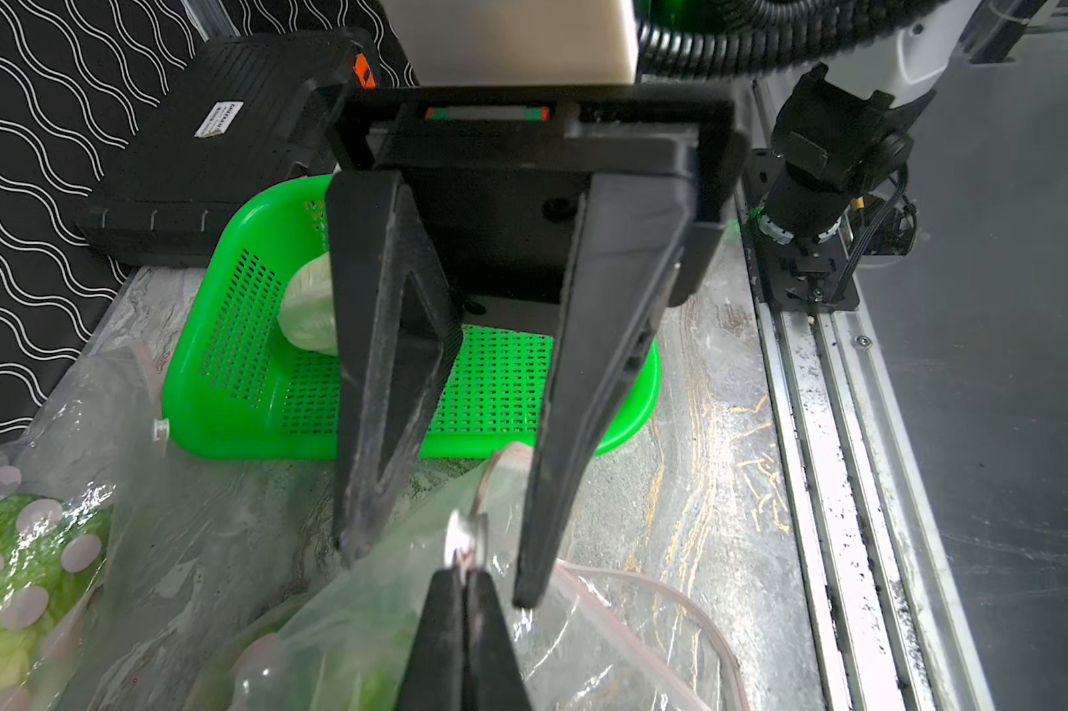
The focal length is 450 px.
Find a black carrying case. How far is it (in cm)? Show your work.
Position in the image: (198, 147)
Endpoints: (150, 265), (323, 30)
Span in pixels = √((323 − 150)² + (265 − 30)²) = 292 px
Actual span ≈ 38.2 cm
Distance = focal length × actual span ÷ span in pixels = 450 × 38.2 ÷ 292 = 58.9 cm
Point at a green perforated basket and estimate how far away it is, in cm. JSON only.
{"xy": [227, 355], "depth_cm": 39.7}
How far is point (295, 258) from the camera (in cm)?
47.5
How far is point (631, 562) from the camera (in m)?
0.333
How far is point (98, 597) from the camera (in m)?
0.349
